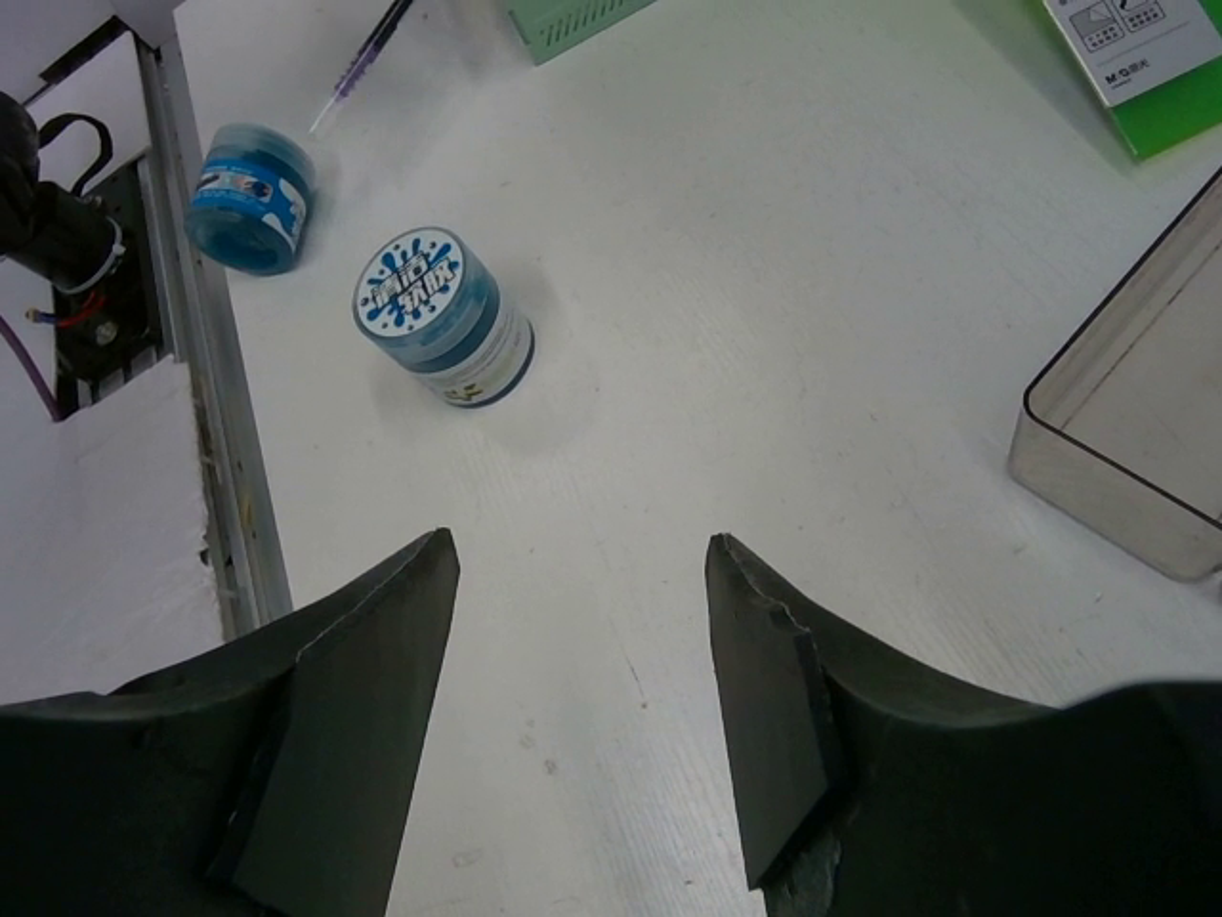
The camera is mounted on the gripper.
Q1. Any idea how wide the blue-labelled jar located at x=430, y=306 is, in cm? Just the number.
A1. 5.9

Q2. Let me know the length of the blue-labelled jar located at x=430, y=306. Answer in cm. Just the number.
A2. 9.2

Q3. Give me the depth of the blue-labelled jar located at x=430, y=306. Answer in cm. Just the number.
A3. 34.0

